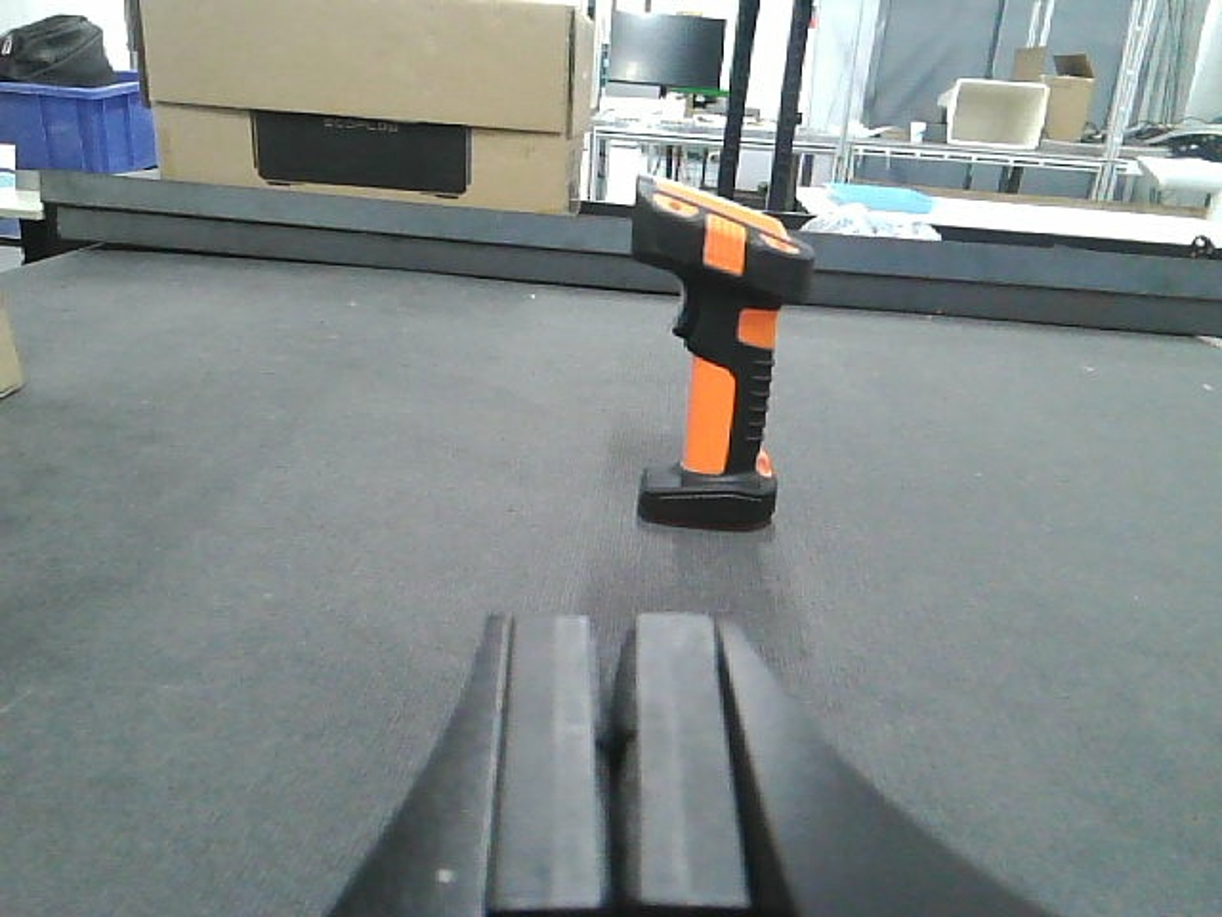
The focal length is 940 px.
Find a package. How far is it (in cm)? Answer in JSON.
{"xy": [430, 115], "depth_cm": 106.7}
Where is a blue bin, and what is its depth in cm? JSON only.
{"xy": [62, 128], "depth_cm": 173.6}
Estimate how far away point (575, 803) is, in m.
0.080
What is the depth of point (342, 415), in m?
0.656
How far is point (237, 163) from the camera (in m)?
1.100
